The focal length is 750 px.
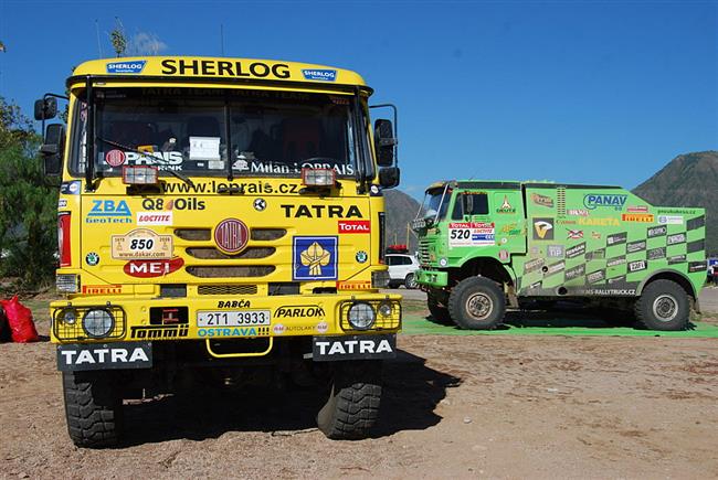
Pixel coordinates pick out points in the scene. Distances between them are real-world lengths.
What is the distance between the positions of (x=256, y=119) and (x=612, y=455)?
3575 millimetres

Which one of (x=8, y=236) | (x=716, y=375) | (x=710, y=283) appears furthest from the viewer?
(x=710, y=283)

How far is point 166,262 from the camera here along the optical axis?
17.1 ft

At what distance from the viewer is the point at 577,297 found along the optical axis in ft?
46.3

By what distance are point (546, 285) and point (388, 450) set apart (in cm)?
905

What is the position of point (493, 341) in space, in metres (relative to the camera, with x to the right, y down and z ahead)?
(2.11, 1.60, 11.80)

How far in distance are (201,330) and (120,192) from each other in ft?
3.75

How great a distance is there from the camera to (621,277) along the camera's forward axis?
14000 mm

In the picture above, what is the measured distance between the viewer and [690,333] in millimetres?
13586

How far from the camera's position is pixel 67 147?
5.36 metres

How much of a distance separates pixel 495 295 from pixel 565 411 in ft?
22.0

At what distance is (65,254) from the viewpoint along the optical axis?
16.8ft

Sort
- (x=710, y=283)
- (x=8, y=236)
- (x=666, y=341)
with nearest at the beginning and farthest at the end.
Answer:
(x=666, y=341), (x=8, y=236), (x=710, y=283)

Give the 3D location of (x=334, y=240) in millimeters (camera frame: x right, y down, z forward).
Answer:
(-181, 0, 5457)

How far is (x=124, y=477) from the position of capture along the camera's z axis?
4.73m

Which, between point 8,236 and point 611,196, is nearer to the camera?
point 611,196

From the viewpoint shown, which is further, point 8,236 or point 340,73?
point 8,236

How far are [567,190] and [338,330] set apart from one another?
9696 mm

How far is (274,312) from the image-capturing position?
16.7 ft

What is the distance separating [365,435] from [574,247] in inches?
361

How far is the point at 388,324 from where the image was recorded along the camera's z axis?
5.27 metres

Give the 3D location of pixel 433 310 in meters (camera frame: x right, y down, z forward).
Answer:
(1.49, 1.41, 14.93)

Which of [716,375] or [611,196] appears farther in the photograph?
[611,196]
